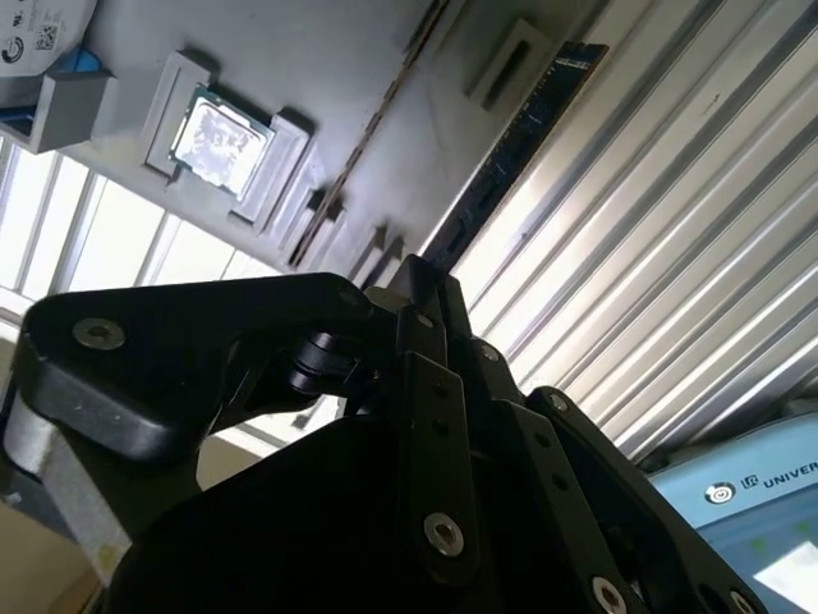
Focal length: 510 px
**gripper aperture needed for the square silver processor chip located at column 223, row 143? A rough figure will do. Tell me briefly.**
Best guess: 4 centimetres.

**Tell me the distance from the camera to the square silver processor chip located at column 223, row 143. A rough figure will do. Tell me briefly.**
Depth: 22 centimetres.

